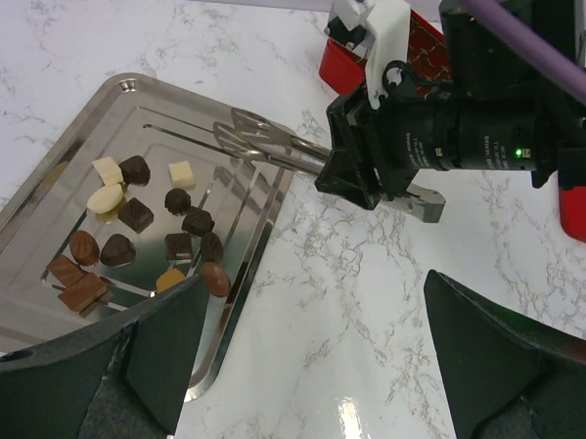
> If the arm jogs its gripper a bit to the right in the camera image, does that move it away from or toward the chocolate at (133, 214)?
away from
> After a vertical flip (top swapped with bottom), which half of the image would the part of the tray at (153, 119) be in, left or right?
left
